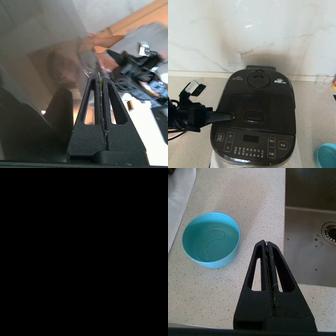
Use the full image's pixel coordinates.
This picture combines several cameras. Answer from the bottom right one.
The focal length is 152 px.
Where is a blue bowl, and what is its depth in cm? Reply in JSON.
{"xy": [210, 239], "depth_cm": 34.2}
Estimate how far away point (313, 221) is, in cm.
66.6
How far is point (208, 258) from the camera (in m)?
0.329
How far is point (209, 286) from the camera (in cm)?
30.6
